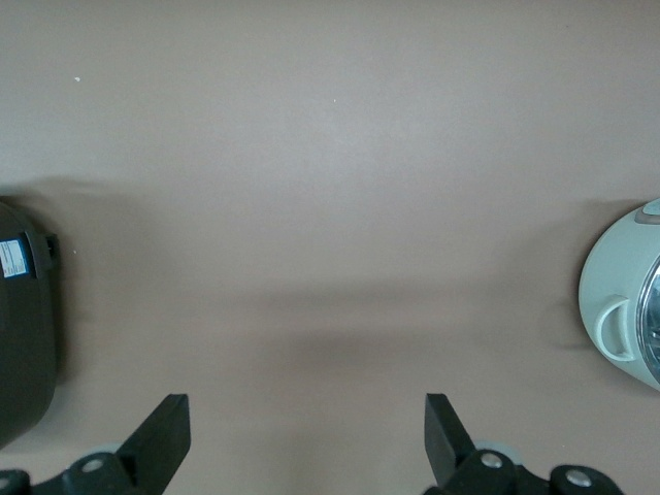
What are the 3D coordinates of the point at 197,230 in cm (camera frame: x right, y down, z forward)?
(-19.4, -3.1, 57.2)

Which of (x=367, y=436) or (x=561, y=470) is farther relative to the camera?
(x=367, y=436)

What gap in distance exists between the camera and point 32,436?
0.637m

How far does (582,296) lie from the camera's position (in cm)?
52.7

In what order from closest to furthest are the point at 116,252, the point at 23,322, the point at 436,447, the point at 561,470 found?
the point at 561,470 → the point at 436,447 → the point at 23,322 → the point at 116,252

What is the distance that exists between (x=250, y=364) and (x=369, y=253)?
24.5 cm

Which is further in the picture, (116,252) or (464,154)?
(116,252)

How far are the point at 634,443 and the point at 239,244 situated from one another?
64.7cm

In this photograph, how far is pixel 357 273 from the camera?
0.569 meters

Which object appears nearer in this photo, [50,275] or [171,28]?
[171,28]

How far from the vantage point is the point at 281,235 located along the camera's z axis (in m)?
0.566

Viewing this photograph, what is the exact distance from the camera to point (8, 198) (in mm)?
580

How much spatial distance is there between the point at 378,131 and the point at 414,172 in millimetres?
73

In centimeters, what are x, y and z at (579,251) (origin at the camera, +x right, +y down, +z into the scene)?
(33.9, -0.1, 54.8)

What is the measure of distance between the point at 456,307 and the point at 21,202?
65.0cm

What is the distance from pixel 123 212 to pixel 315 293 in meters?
0.300

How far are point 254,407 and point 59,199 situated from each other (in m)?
0.421

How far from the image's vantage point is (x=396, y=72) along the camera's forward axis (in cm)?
52.5

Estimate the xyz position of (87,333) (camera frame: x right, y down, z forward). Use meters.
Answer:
(-0.376, 0.125, 0.605)

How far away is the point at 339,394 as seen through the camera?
597 mm

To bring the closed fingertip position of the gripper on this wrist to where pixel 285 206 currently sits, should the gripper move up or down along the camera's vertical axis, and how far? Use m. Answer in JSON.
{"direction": "up", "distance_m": 0.125}

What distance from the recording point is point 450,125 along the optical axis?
53.2cm

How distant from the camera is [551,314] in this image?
0.563 meters

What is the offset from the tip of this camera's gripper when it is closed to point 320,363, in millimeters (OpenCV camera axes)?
(-9, 103, 427)

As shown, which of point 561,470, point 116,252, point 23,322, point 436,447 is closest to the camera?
point 561,470

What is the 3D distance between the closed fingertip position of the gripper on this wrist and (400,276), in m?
0.416

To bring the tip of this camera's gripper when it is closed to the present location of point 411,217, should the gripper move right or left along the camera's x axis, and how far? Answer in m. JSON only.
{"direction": "right", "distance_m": 0.119}
